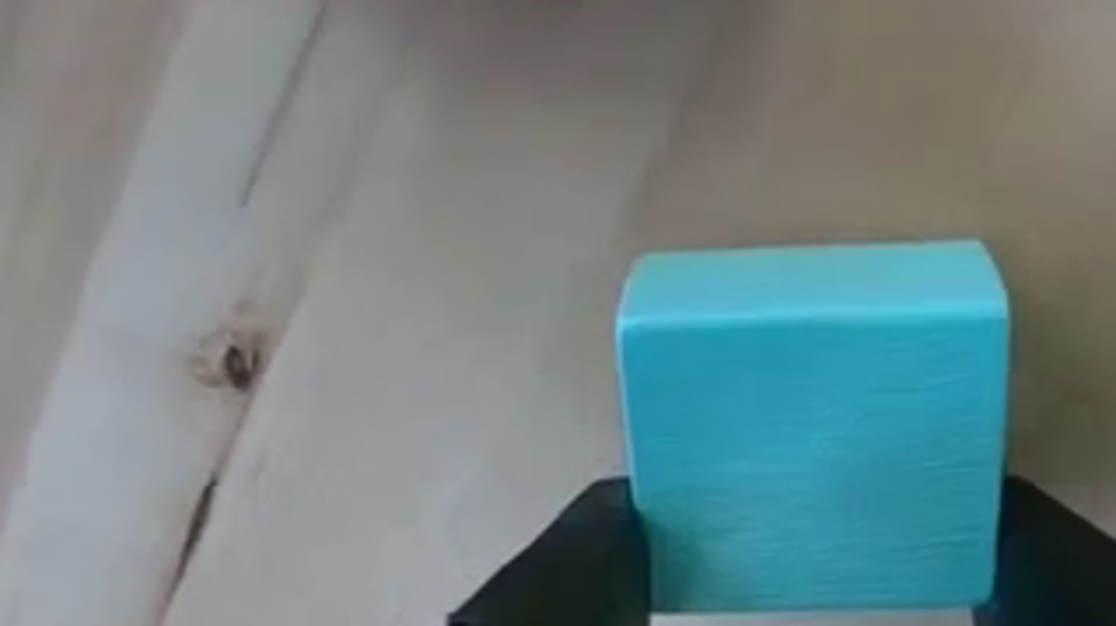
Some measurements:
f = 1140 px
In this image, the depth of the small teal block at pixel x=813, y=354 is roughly 86 millimetres.
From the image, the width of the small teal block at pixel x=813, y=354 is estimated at 29 millimetres.
